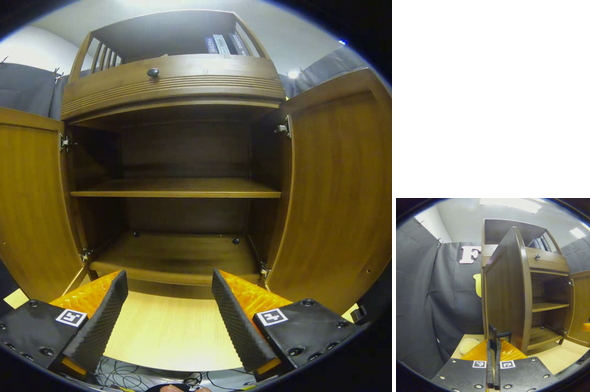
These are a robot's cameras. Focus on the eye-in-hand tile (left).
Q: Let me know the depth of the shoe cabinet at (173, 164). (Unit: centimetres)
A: 71.3 cm
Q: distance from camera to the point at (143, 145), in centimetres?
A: 69.2 cm
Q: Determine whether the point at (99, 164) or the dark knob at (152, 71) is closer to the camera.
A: the dark knob at (152, 71)
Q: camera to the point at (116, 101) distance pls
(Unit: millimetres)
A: 335 mm
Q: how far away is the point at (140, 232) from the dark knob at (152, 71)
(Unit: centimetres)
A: 70.7 cm
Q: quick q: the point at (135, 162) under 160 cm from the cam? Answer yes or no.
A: yes
